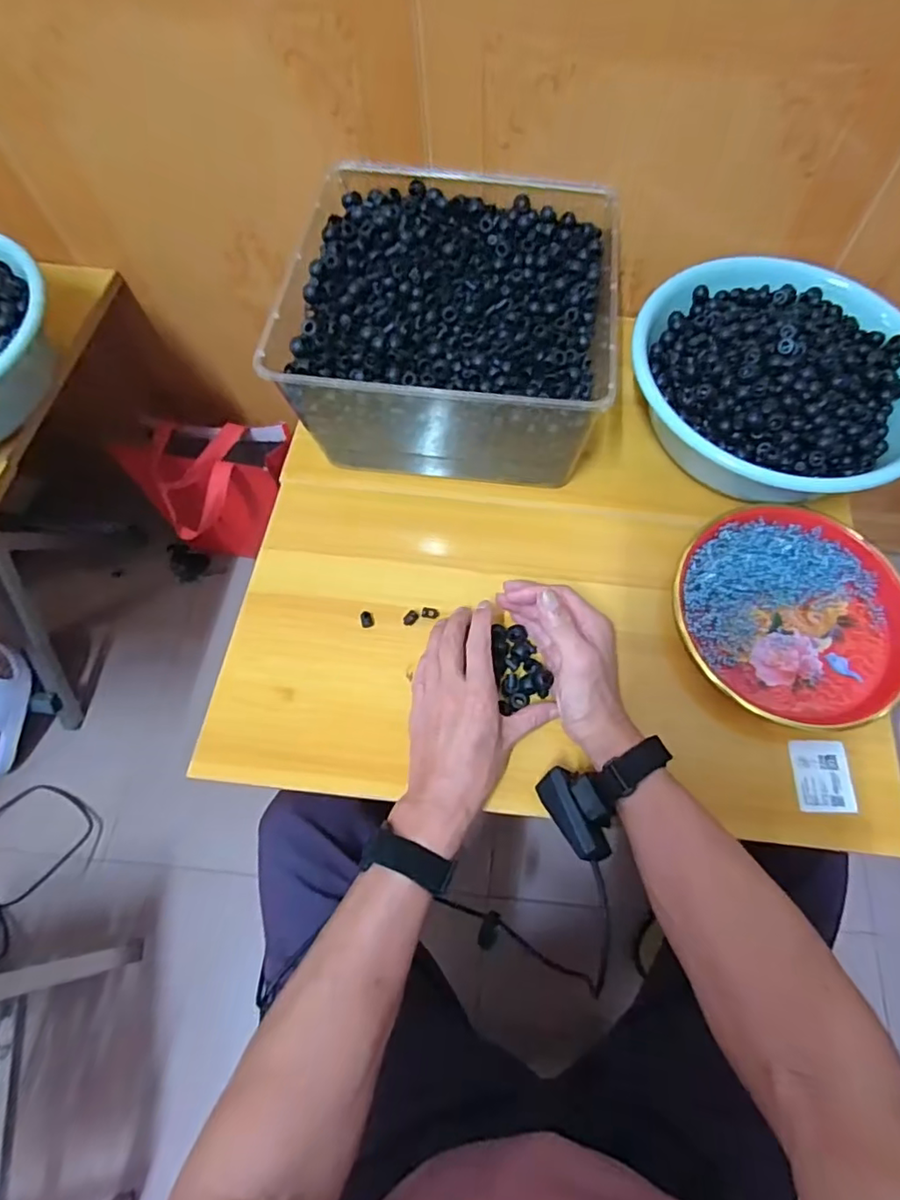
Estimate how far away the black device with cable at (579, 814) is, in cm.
44.4
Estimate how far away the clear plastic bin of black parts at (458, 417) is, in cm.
57.2
